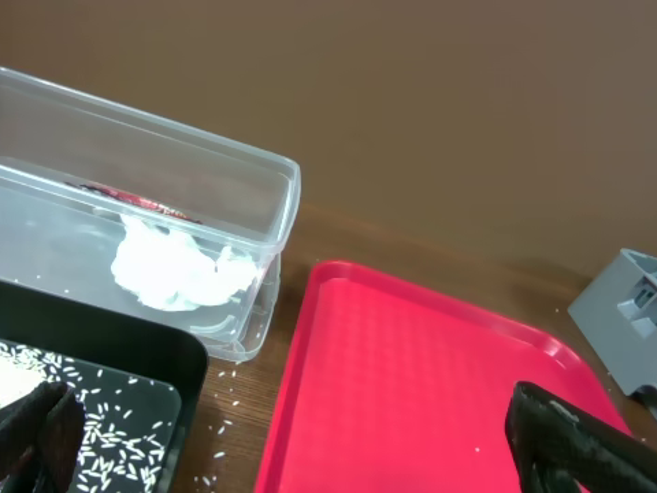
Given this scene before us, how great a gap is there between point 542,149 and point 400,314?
1.013ft

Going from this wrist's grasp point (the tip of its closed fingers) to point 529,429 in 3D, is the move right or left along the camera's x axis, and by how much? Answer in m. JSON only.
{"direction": "right", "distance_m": 0.047}

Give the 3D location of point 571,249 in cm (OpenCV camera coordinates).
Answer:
(34.5, 0.5, 65.8)

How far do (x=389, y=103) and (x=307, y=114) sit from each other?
10.4 centimetres

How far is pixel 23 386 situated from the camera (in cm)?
24.8

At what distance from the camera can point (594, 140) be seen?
0.585m

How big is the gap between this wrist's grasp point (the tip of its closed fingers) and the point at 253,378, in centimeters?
24.0

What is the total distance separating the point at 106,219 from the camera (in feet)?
0.875

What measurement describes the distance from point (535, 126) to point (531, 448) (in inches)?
22.38

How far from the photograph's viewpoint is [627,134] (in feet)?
1.905

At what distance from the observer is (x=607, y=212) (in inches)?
24.81

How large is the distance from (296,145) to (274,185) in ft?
0.555

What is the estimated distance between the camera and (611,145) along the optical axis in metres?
0.587

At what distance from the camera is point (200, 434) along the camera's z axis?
0.880 ft

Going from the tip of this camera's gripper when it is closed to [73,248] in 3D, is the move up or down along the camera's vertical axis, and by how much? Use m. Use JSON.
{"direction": "up", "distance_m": 0.033}

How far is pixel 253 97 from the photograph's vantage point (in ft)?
1.849

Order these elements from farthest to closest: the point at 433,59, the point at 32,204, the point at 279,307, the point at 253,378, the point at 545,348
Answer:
the point at 433,59, the point at 545,348, the point at 279,307, the point at 253,378, the point at 32,204

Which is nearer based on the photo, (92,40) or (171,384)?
(171,384)

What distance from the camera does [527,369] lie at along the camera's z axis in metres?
0.454

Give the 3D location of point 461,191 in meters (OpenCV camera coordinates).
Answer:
(0.179, -0.075, 0.618)

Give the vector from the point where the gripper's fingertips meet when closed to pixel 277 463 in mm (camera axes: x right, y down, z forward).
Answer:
(-23, 97, 171)

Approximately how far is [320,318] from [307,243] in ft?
0.452

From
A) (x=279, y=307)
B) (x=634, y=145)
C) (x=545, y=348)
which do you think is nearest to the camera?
(x=279, y=307)

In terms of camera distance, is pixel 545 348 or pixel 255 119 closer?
pixel 545 348

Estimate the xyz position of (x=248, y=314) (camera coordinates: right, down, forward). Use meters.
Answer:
(-0.064, 0.054, 0.351)

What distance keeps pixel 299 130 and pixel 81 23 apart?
298 mm
